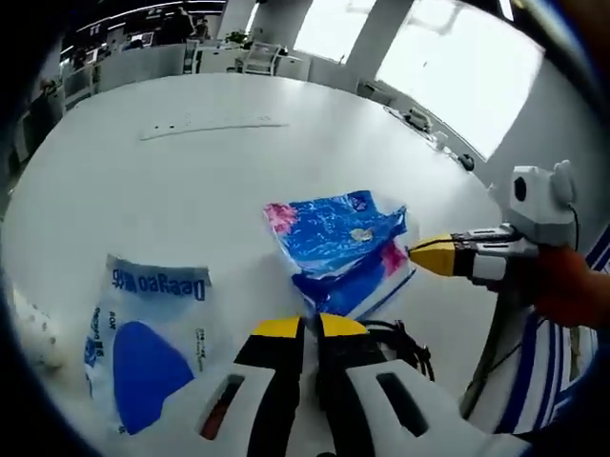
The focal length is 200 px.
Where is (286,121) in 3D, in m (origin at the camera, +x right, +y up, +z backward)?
(-0.054, 0.235, -0.402)

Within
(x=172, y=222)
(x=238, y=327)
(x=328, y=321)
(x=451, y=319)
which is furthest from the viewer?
(x=451, y=319)

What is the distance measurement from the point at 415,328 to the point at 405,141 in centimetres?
71.9

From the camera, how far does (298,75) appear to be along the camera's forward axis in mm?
2616

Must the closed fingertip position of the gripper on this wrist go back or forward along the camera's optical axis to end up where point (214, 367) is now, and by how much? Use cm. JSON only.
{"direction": "back", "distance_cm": 2.2}

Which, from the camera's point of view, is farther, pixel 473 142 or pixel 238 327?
pixel 473 142

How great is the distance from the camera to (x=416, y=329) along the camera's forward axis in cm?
18.4

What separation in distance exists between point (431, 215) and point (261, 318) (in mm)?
368

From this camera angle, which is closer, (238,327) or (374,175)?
(238,327)

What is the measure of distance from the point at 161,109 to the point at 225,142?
0.242 meters

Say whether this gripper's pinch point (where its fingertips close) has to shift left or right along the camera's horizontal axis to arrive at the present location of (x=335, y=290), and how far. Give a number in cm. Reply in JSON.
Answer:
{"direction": "right", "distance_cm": 2.0}

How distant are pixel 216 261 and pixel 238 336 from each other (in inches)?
2.72

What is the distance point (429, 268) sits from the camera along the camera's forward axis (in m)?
0.158

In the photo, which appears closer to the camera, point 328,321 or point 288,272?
point 328,321

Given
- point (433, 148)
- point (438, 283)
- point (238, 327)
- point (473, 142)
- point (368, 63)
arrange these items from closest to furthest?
1. point (238, 327)
2. point (438, 283)
3. point (433, 148)
4. point (473, 142)
5. point (368, 63)

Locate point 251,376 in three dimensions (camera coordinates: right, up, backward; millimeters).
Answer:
(-21, -53, -55)

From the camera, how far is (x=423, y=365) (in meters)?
0.146

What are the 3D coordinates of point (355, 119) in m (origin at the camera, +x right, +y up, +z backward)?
(0.150, 0.365, -0.603)

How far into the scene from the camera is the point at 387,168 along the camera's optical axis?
1.368ft

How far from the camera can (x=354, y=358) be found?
67 mm

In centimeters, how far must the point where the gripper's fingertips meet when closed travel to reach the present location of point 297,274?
2.1

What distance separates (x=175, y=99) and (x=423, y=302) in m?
0.656

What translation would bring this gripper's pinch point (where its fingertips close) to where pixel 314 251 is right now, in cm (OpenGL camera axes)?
(0.5, 3.2, -2.7)

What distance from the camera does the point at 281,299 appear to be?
0.164 meters

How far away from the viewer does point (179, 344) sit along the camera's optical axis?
103 millimetres

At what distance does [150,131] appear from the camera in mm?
242

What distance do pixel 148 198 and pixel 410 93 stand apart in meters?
2.711
